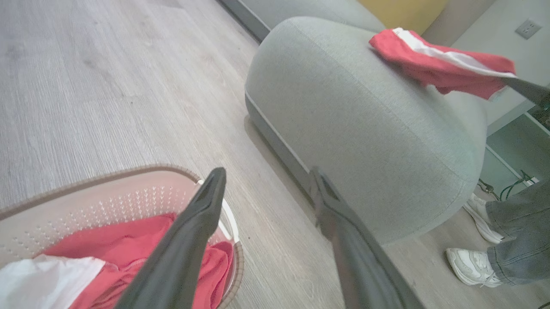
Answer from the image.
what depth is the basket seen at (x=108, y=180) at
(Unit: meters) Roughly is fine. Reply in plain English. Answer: The distance between the lens and the basket seen at (x=108, y=180) is 0.30 m.
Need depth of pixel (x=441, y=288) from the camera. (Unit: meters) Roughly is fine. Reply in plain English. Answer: From where the picture was taken, pixel (x=441, y=288) is about 0.63 m away.
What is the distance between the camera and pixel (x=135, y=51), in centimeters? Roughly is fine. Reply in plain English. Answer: Pixel (x=135, y=51) appears at a camera distance of 72 cm.
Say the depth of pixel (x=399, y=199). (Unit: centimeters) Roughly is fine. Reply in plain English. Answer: The camera is separated from pixel (x=399, y=199) by 39 cm.
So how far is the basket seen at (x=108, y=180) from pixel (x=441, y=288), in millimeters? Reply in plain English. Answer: Going straight from the basket seen at (x=108, y=180) to pixel (x=441, y=288) covers 929 mm.
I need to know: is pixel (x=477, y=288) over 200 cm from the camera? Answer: No
